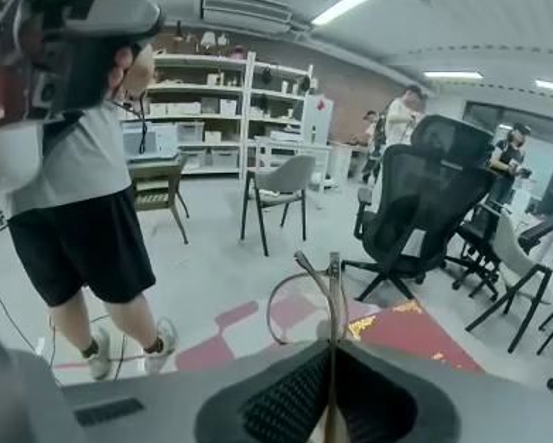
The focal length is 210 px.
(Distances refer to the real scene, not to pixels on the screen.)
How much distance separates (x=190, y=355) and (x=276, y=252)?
149.7 cm

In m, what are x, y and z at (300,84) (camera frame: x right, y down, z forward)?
(0.302, -2.343, 3.331)

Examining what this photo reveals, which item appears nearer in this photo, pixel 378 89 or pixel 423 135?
pixel 423 135

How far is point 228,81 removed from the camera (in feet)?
10.53

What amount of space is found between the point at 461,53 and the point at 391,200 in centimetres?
380.3

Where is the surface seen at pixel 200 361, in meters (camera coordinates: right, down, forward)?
(-0.126, 0.206, 0.290)

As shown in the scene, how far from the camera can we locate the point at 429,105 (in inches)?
170.64

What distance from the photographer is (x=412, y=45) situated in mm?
2745

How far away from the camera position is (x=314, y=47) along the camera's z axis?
334.4 centimetres

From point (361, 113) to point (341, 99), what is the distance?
1.863 feet

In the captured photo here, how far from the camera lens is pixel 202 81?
330.5cm

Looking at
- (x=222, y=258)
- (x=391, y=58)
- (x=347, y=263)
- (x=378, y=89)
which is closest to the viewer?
(x=347, y=263)

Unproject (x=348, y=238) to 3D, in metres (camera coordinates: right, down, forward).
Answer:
(0.719, 0.168, 2.045)

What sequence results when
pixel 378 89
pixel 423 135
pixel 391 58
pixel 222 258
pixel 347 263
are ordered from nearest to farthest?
pixel 423 135 < pixel 347 263 < pixel 222 258 < pixel 391 58 < pixel 378 89

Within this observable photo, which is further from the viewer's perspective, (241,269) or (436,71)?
(436,71)

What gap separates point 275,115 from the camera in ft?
11.99

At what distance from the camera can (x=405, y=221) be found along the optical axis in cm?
90.5

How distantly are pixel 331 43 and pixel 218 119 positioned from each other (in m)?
2.58

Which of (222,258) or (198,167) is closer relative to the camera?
(222,258)

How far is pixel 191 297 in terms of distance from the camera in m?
1.32

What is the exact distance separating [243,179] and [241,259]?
87.84 inches

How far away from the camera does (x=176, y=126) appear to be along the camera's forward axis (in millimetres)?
1763

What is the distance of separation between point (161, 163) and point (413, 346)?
1813 mm
